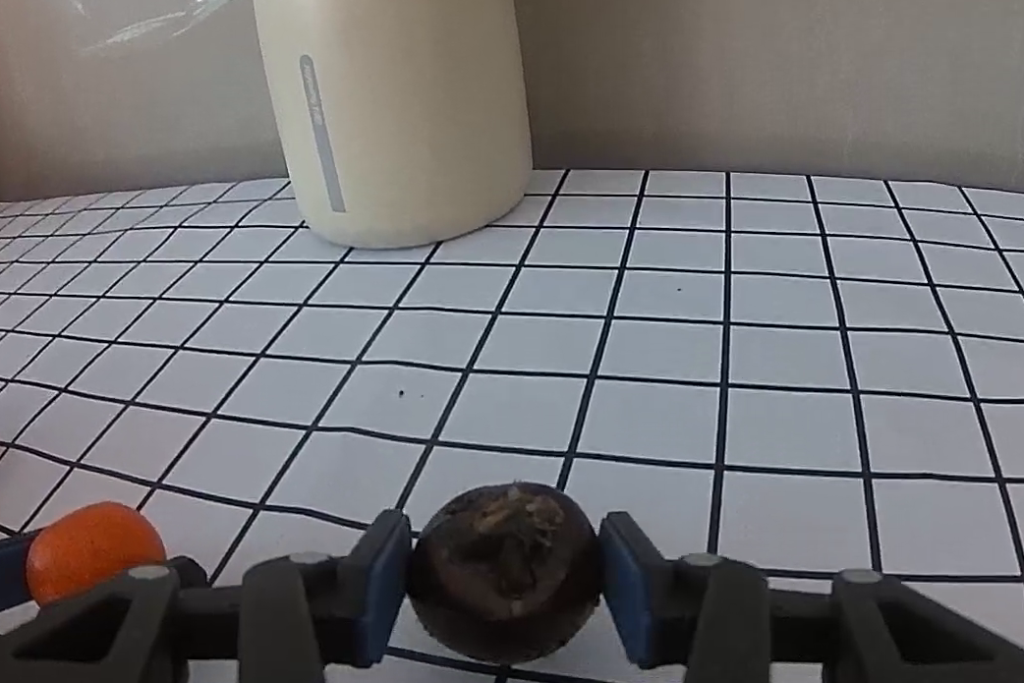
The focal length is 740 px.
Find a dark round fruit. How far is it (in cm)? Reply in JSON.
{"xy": [505, 585], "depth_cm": 12.3}
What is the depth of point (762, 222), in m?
0.352
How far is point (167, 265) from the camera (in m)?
0.399
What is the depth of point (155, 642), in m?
0.072
